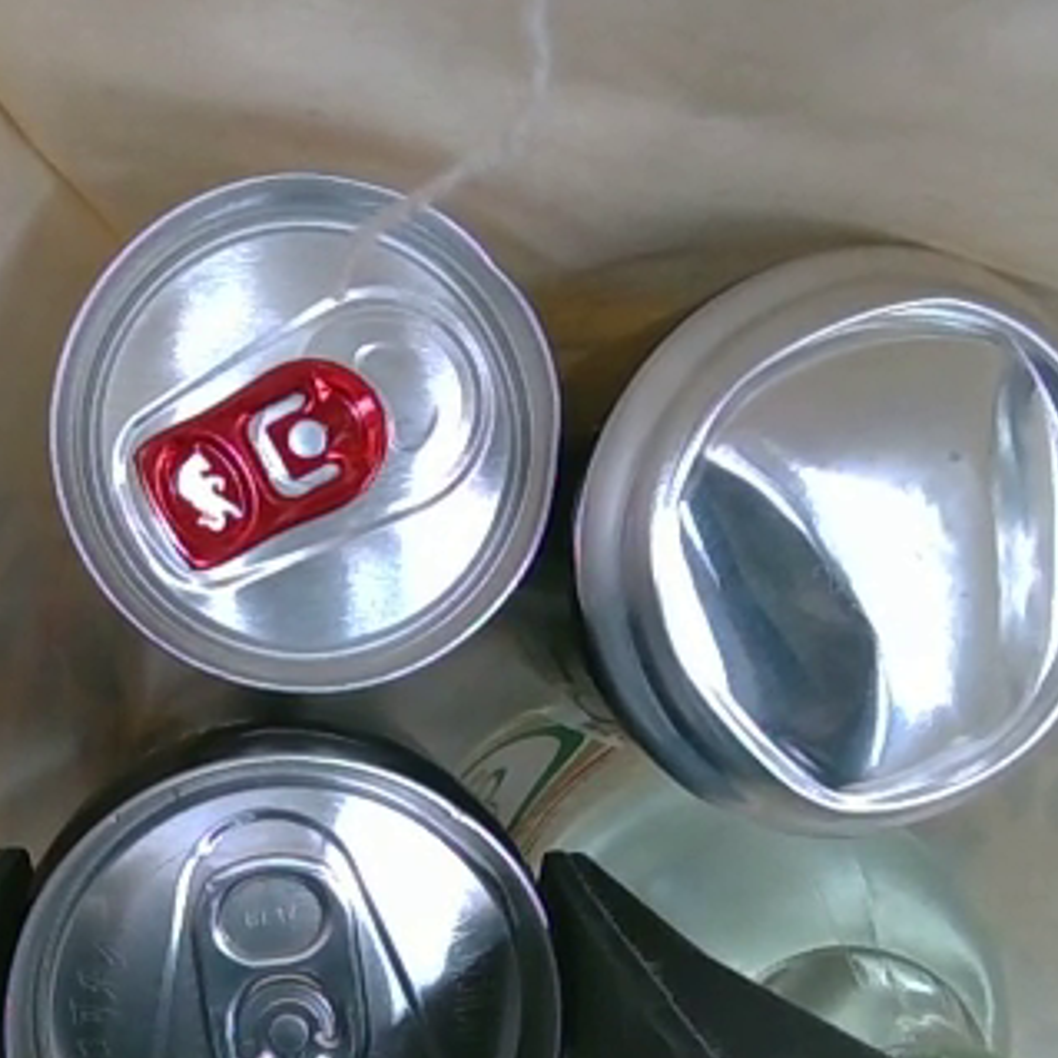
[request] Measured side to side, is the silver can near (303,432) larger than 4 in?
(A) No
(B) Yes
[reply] A
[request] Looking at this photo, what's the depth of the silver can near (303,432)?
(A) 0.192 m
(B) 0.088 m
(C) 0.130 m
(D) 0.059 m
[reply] C
